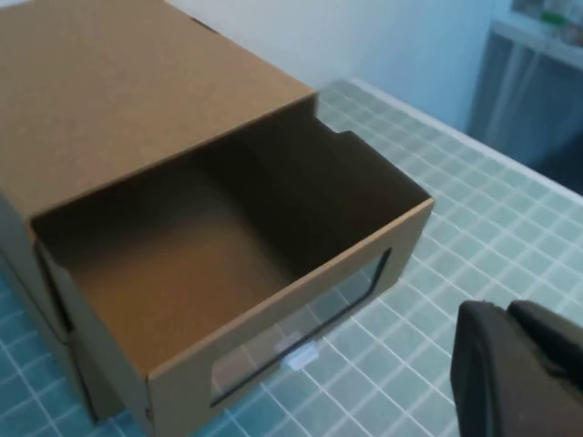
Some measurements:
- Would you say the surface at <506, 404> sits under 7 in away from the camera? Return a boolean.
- True
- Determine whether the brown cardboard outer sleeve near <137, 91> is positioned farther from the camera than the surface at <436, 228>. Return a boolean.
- False
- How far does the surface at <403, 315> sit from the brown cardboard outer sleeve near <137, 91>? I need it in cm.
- 39.6 cm.
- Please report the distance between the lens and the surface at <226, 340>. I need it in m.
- 0.352 m.
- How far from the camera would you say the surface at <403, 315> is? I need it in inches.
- 26.4 in.
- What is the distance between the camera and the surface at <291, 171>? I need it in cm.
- 55.1 cm.
